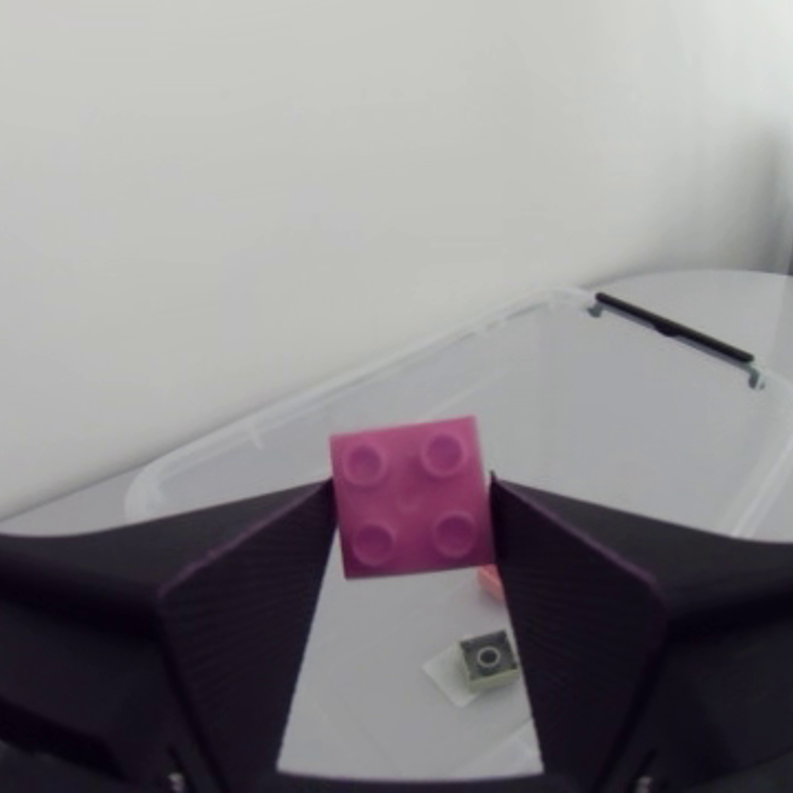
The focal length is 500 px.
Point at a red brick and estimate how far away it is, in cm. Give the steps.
Pixel: (415, 496)
Endpoints: (336, 507), (487, 490)
Span in pixels = √((487 − 336)² + (507 − 490)²) = 152 px
True span ≈ 3.1 cm
Distance = focal length × true span / span in pixels = 500 × 3.1 / 152 = 10.2 cm
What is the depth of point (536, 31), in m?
0.492
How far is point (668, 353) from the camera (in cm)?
25.2
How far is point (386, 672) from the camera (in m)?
0.274
